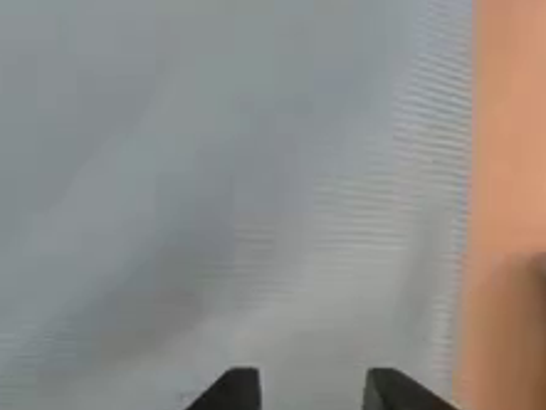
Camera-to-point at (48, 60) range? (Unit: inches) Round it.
5 in

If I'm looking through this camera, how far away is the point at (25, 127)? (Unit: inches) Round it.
5 in

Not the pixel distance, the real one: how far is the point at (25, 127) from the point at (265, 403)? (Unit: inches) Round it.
2 in

